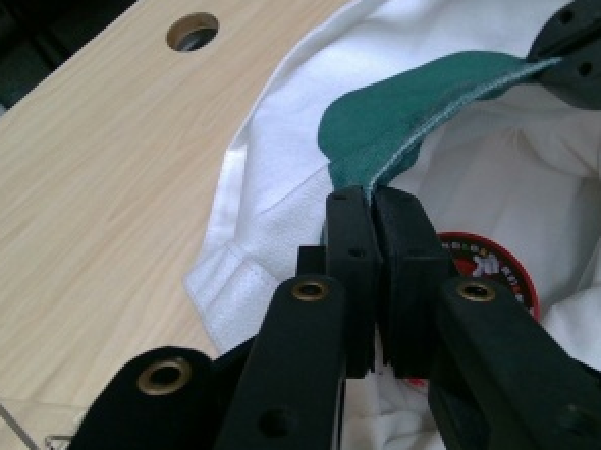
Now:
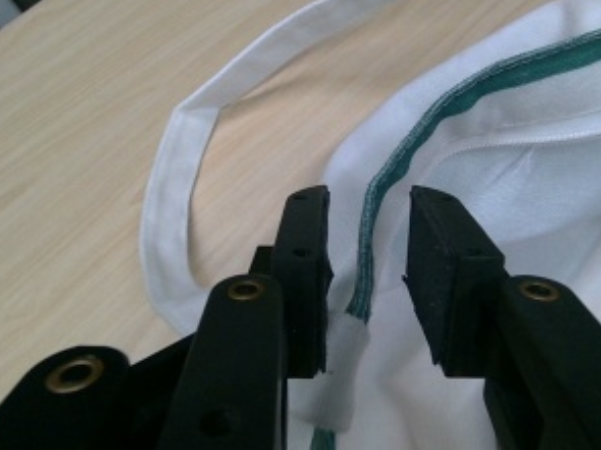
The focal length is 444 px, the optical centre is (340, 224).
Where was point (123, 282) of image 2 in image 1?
[106, 276]
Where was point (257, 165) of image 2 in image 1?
[201, 178]
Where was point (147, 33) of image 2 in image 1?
[112, 100]
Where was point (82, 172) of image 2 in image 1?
[70, 204]
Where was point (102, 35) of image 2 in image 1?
[79, 106]
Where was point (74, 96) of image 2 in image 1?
[60, 153]
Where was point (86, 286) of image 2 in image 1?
[78, 284]
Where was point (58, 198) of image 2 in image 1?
[53, 226]
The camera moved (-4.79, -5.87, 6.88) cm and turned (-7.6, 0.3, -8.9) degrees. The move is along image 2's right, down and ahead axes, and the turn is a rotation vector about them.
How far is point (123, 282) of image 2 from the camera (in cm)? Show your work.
In image 1: (106, 276)
Lens distortion: small
Corrected for the turn = (106, 276) rotated by (7.6, -0.3, 8.9) degrees = (103, 180)
Shift in y = 180 - 282 = -102 px
Pixels from centre = 180 - 224 = -44 px
Depth = (focal length · move down - pixels from centre · move ahead) / shift = (444 · (-5.87) - (-44) · 6.88) / (-102) = (-2606.28 - (-302.72)) / (-102) = -2303.56 / (-102) = 22.6 cm
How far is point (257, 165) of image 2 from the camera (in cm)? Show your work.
In image 1: (201, 178)
Lens distortion: small
Corrected for the turn = (201, 178) rotated by (7.6, -0.3, 8.9) degrees = (208, 95)
Shift in y = 95 - 165 = -70 px
Pixels from centre = 95 - 224 = -129 px
Depth = (focal length · move down - pixels from centre · move ahead) / shift = (444 · (-5.87) - (-129) · 6.88) / (-70) = (-2606.28 - (-887.52)) / (-70) = -1718.76 / (-70) = 24.6 cm
